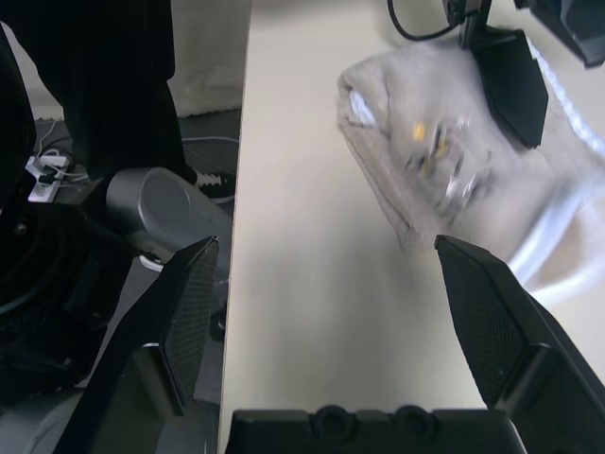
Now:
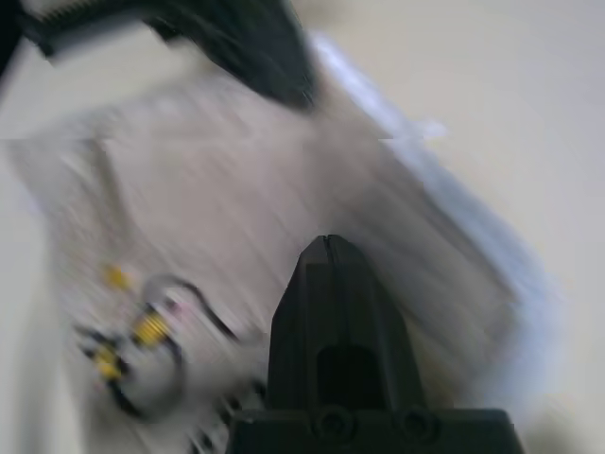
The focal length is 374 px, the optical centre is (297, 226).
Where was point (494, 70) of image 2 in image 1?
[580, 68]
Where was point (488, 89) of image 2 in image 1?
[575, 79]
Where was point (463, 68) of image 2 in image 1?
[560, 64]
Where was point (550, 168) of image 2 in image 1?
out of view
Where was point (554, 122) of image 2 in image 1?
out of view
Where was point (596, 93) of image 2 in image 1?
out of view
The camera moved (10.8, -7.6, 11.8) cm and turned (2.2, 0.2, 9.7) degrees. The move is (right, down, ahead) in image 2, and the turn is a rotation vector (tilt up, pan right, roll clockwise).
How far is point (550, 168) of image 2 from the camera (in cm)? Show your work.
Match in image 1: out of view, so can't triangulate
Depth ~ 16.2 cm
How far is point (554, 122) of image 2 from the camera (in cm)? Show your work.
Match in image 1: out of view, so can't triangulate
Depth ~ 17.7 cm
